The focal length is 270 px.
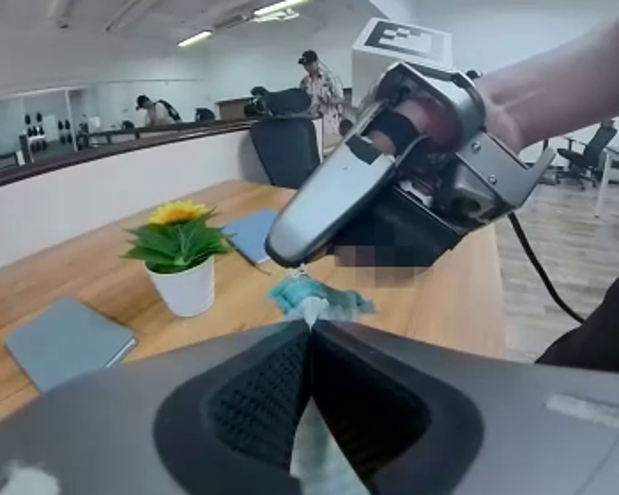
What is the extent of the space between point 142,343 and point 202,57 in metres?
6.452

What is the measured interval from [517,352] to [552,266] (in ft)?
3.146

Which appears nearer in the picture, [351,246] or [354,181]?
[354,181]

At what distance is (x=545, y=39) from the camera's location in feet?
7.698

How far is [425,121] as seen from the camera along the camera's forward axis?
0.137m

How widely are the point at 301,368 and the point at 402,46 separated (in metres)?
0.192

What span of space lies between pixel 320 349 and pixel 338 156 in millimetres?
91

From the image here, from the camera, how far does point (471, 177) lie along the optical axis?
5.46 inches

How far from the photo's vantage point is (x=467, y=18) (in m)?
2.767

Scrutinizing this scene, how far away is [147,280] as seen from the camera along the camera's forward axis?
49.9 centimetres

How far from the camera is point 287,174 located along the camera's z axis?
4.006 ft

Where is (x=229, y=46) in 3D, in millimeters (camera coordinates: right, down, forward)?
(-1784, -4221, 4551)

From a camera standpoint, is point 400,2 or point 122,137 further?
point 122,137

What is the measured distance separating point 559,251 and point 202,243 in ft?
8.144

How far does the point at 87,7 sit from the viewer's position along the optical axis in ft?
8.648

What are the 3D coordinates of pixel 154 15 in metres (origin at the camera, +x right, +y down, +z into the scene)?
(-3.132, -4.369, 3.525)

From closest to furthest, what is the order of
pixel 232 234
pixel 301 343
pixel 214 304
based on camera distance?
pixel 301 343, pixel 214 304, pixel 232 234

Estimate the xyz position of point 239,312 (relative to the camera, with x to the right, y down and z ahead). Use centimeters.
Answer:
(-11.2, 10.7, 43.4)

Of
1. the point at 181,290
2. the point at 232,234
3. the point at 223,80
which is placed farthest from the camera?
the point at 223,80

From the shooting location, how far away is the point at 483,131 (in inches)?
5.45

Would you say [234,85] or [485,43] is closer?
[485,43]

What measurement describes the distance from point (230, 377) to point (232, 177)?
1.132 m

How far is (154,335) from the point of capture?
0.383 m
